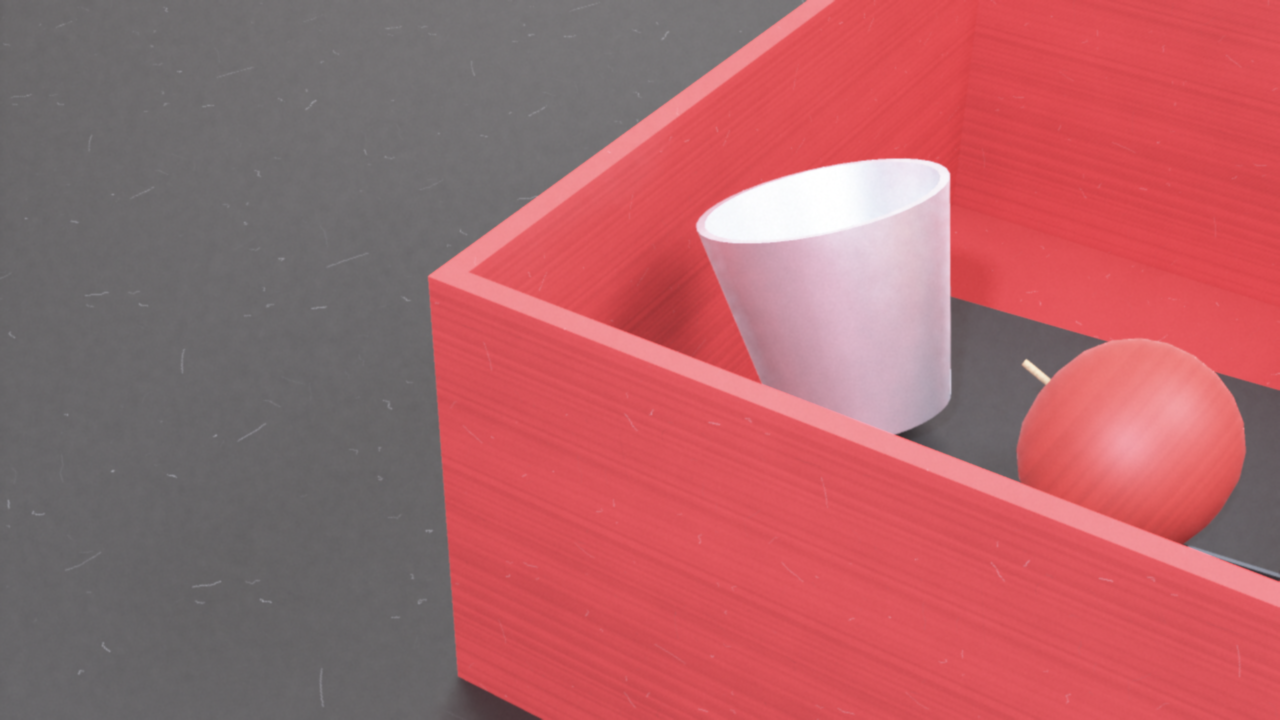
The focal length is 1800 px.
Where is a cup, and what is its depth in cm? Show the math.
Location: (843, 286)
Edge pixels: (726, 298), (949, 296)
Size in the image = sqrt((949 - 726)**2 + (298 - 296)**2) = 223 px
Real size ~ 7.3 cm
Distance = focal length * real size / size in the image = 1800 * 7.3 / 223 = 58.9 cm
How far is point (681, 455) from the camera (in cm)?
51.8
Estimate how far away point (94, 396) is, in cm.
77.3
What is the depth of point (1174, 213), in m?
0.835
